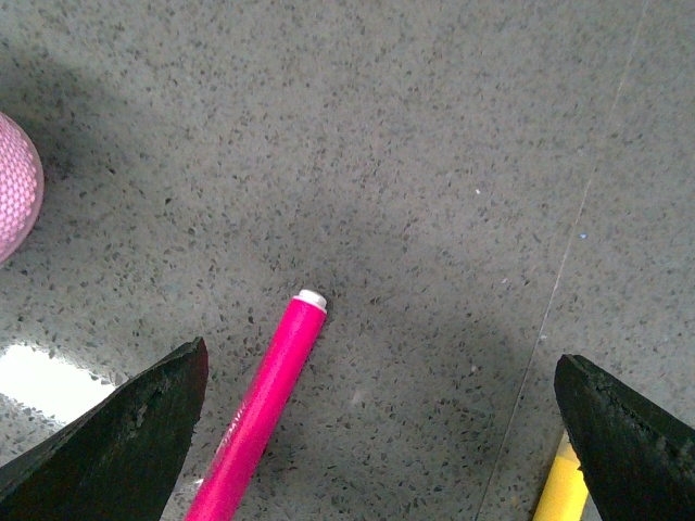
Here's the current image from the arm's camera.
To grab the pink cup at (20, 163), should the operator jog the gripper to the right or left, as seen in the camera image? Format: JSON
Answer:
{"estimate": "left"}
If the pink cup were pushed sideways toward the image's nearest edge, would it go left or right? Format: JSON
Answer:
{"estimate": "left"}
